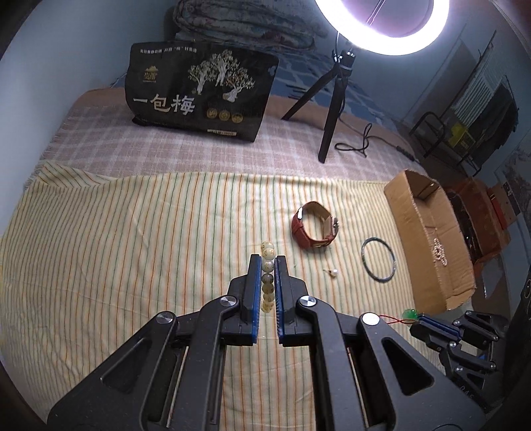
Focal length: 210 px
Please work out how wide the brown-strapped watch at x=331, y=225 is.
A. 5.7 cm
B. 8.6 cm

A.

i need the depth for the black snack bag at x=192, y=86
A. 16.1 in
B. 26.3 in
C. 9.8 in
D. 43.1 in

C.

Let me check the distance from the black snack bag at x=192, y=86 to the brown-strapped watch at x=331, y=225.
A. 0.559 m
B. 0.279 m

B.

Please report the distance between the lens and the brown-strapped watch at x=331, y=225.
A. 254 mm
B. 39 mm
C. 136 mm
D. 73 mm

A.

